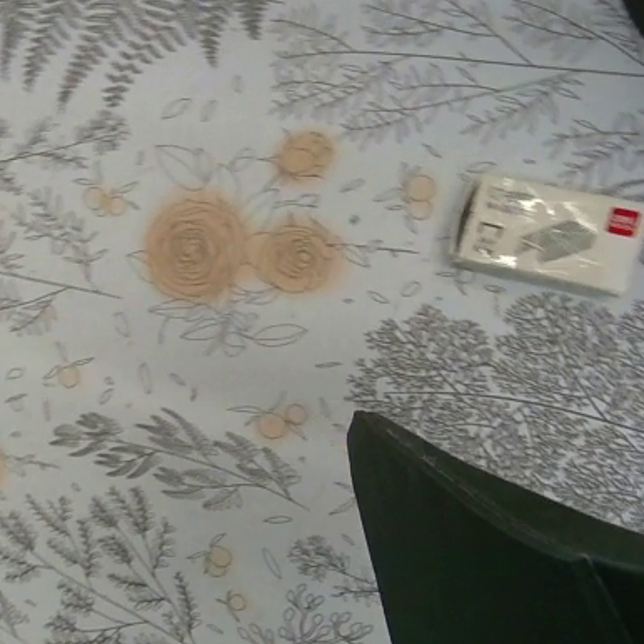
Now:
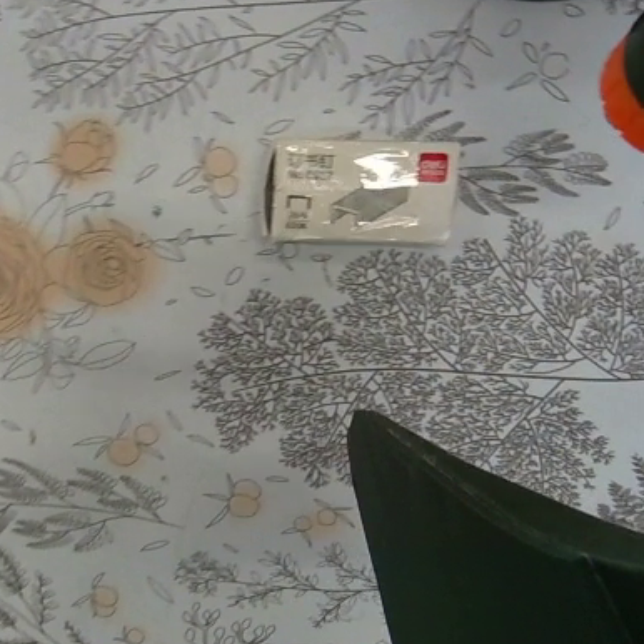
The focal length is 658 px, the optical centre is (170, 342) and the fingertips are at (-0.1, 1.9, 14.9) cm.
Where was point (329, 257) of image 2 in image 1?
[502, 290]
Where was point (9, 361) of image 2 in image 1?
[191, 322]
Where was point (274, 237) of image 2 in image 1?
[460, 257]
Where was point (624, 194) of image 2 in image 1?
out of view
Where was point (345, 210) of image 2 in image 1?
[531, 245]
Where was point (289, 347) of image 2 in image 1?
[446, 364]
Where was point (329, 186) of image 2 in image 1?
[521, 220]
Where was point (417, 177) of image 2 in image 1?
[606, 228]
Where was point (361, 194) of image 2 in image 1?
[549, 233]
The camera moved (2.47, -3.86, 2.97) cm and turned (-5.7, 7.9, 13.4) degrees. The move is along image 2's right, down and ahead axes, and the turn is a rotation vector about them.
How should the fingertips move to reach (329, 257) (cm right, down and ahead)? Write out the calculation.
In image 1: (502, 290)
Lens distortion: small
Without the rotation = (502, 290) rotated by (5.7, -7.9, -13.4) degrees = (373, 166)
Parallax in y = 166 - 257 = -91 px
Pixels from centre = 166 - 342 = -176 px
Depth = (focal length * move down - pixels from centre * move ahead) / parallax = (658 * (-3.86) - (-176) * 2.97) / (-91) = (-2539.88 - (-522.72)) / (-91) = -2017.16 / (-91) = 22.2 cm
Right of the camera = (x - centre x) * depth / focal length = (329 - 170) * 22.2 / 658 = 5.4 cm
Down from the camera = (y - centre y) * depth / focal length = (257 - 342) * 22.2 / 658 = -2.9 cm
Offset = (right, down, depth) - fingertips = (5.4, -2.9, 22.2) - (-0.1, 1.9, 14.9) = (5.5, -4.8, 7.3) cm
Between the fingers? no
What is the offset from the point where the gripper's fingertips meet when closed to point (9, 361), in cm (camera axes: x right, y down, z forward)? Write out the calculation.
In image 1: (191, 322)
Lens distortion: small
Without the rotation = (191, 322) rotated by (5.7, -7.9, -13.4) degrees = (88, 263)
Parallax in y = 263 - 361 = -98 px
Pixels from centre = 263 - 342 = -79 px
Depth = (focal length * move down - pixels from centre * move ahead) / parallax = (658 * (-3.86) - (-79) * 2.97) / (-98) = (-2539.88 - (-234.63)) / (-98) = -2305.25 / (-98) = 23.5 cm
Right of the camera = (x - centre x) * depth / focal length = (9 - 170) * 23.5 / 658 = -5.8 cm
Down from the camera = (y - centre y) * depth / focal length = (361 - 342) * 23.5 / 658 = 0.7 cm
Offset = (right, down, depth) - fingertips = (-5.8, 0.7, 23.5) - (-0.1, 1.9, 14.9) = (-5.7, -1.2, 8.6) cm
Between the fingers? no
